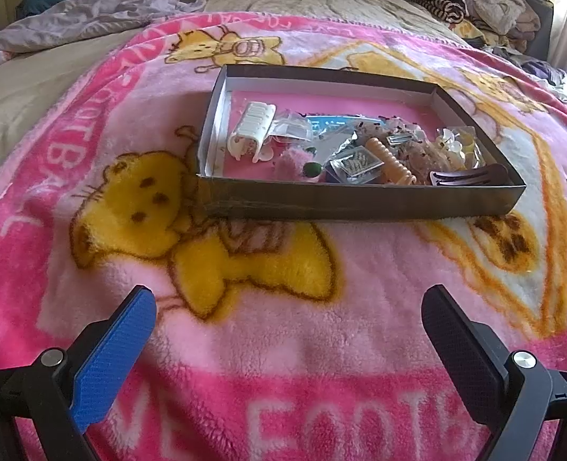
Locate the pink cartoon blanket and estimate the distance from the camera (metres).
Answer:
[234, 340], 0.194 metres

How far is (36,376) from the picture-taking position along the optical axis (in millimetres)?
57

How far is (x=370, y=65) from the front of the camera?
49.7 cm

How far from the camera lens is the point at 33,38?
56.2cm

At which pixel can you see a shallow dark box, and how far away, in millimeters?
(357, 205), 246 millimeters

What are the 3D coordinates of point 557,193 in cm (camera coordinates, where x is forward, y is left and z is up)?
(31.3, -35.4, 3.8)

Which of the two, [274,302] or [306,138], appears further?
[306,138]

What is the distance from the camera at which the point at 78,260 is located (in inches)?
8.13

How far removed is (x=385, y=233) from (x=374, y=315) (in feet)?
0.242

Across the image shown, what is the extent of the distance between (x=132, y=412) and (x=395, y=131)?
325 millimetres

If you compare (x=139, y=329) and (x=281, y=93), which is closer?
(x=139, y=329)

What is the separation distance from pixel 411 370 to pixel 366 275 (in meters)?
0.077

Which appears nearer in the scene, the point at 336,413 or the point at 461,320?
the point at 461,320

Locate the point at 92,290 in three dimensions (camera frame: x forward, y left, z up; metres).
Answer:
(0.195, 0.130, -0.044)

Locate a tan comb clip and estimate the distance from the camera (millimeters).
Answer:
(391, 167), 272 millimeters

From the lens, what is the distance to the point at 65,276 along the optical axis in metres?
0.205

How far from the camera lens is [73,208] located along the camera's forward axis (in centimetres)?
22.4

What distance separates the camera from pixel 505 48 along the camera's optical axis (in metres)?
1.272

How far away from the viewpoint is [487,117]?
0.432 metres

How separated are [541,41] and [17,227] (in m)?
2.264
